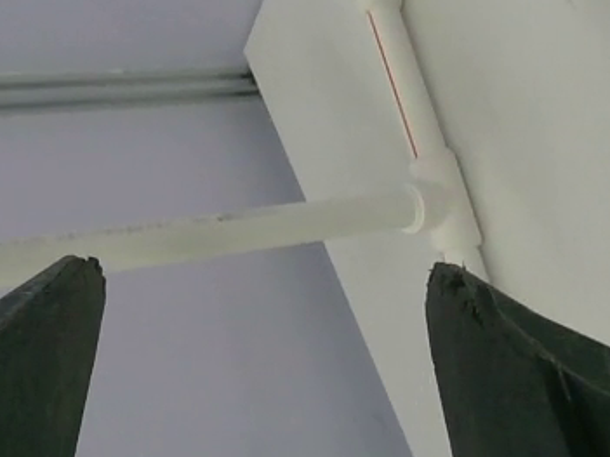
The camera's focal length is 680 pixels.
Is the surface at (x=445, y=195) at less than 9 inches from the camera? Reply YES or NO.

NO

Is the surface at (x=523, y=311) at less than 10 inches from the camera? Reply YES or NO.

YES

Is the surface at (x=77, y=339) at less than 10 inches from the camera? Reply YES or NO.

YES

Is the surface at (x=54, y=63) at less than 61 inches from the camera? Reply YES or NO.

YES

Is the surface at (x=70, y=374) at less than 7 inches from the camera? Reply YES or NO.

YES

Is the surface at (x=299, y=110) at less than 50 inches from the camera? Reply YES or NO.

YES

